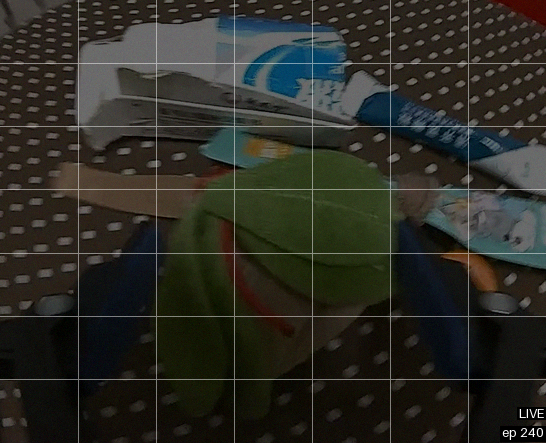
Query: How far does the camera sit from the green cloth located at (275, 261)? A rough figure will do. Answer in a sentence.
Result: Its depth is about 4 in.
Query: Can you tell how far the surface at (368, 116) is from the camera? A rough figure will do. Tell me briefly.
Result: Looks like 7 in.
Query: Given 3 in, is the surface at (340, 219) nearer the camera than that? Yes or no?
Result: No
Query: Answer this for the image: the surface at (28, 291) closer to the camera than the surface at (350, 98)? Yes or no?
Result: Yes
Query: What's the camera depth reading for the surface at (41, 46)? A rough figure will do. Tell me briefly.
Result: 8 in, roughly.
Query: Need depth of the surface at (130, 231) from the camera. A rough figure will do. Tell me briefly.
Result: 6 in or so.
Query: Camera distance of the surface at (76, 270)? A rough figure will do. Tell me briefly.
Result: Depth: 6 in.
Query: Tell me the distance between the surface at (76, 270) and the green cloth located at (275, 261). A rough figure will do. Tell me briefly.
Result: approx 3 in
